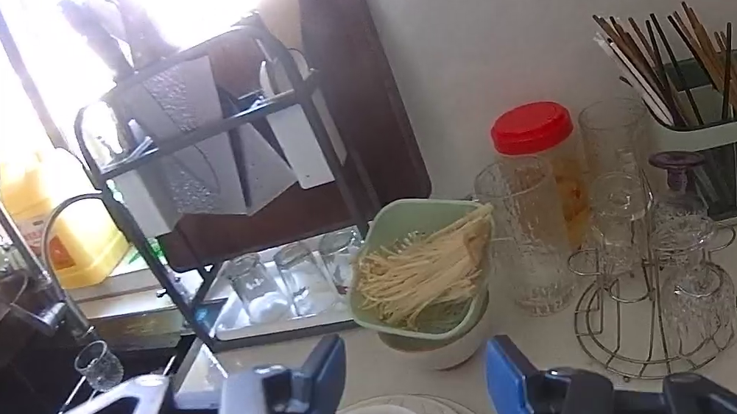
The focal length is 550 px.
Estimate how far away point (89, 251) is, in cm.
90.6
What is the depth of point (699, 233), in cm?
39.4
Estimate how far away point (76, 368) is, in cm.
73.7
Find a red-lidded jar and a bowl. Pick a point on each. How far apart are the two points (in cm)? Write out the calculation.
Red-lidded jar: pixel (537, 129), depth ≈ 56.5 cm
Bowl: pixel (431, 354), depth ≈ 49.0 cm
Gap across the image ≈ 24.8 cm
Depth gap = 56.5 − 49.0 = 7.5 cm
Straight-line distance = √(gap across the image² + depth gap²) = √(24.8² + 7.5²) = 25.9 cm
